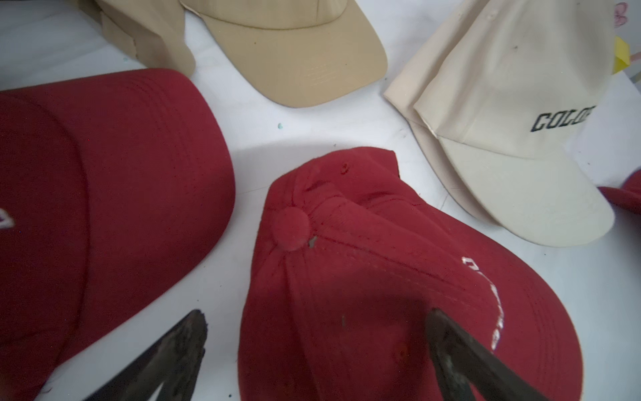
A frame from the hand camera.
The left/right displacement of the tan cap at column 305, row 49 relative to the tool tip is 1.1 centimeters to the left.
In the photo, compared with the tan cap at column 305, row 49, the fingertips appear lower.
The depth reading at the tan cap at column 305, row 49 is 21.0 centimeters.
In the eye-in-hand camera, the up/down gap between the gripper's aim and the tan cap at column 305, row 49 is 10.7 centimeters up.
